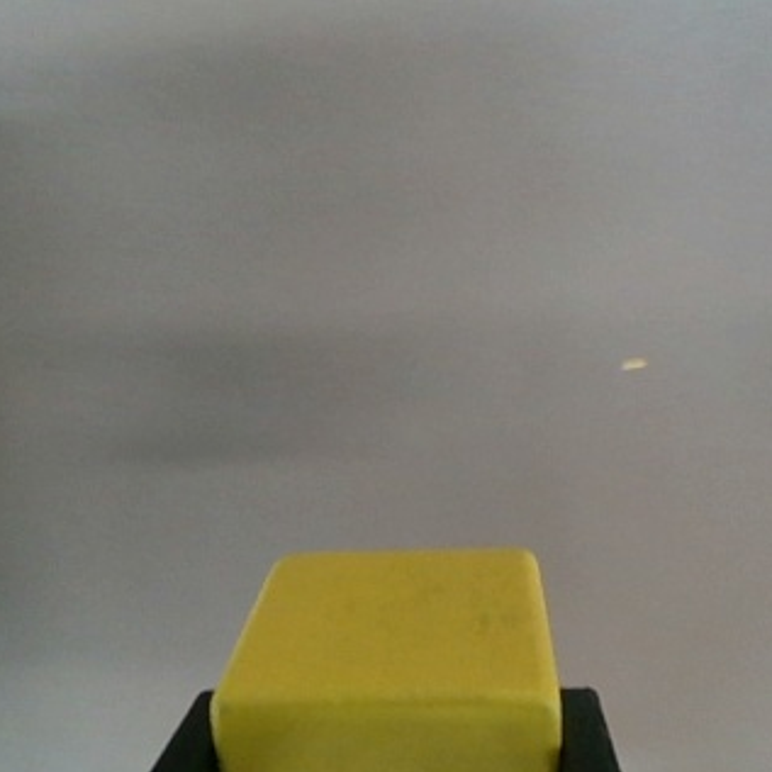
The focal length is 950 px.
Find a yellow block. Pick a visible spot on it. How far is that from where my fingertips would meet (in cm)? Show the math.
Where the fingertips would meet: at (397, 734), depth ≈ 16.4 cm
Yellow block: at (390, 692), depth ≈ 13.0 cm
Ahead = object depth - fingertip depth = 13.0 - 16.4 = -3.4 cm
Right of the fingertips ≈ 0.1 cm
Down from the fingertips ≈ -1.8 cm
Total distance = √(ahead² + right² + down²) = √((-3.4)² + 0.1² + (-1.8)²) = 3.8 cm
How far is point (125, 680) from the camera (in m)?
0.459
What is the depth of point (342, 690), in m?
0.130
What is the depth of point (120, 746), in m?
0.477
